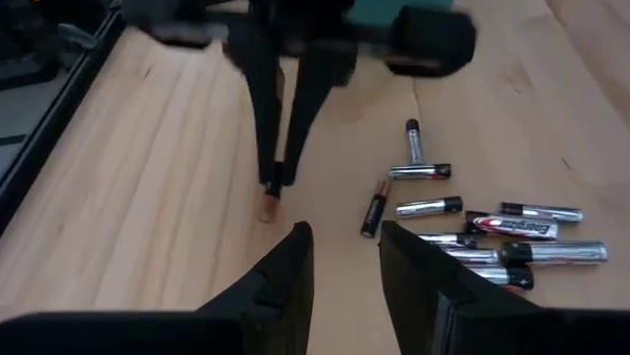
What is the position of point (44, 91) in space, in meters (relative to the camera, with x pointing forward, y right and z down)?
(2.143, -1.747, -0.553)

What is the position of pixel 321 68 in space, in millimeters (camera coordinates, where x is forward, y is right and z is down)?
(176, 3, -56)

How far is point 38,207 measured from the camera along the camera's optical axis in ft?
1.04

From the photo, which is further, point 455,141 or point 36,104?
point 36,104

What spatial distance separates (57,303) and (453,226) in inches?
11.63

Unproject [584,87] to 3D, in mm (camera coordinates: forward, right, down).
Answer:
(265, 209, -70)

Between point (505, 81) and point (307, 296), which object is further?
point (505, 81)

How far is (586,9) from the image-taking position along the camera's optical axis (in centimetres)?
31.5

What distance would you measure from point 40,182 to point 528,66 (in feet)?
1.56

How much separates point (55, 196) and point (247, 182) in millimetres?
201

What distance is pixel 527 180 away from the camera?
231 millimetres

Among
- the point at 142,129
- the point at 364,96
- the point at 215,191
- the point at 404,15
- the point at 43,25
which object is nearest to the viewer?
the point at 404,15

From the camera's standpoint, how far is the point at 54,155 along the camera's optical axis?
0.36 m

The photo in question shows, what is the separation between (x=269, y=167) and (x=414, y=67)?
4.22 inches

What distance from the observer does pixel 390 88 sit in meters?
0.31

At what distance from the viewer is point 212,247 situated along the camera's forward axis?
0.25 metres

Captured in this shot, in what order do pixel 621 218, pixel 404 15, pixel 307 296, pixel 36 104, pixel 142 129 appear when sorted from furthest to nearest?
pixel 36 104
pixel 142 129
pixel 621 218
pixel 404 15
pixel 307 296

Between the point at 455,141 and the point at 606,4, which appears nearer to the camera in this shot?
the point at 455,141

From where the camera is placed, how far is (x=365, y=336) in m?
0.20

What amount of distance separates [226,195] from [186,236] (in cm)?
4.4

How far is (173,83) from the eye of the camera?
15.35 inches

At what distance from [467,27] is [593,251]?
14.1cm

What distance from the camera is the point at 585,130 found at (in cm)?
24.3
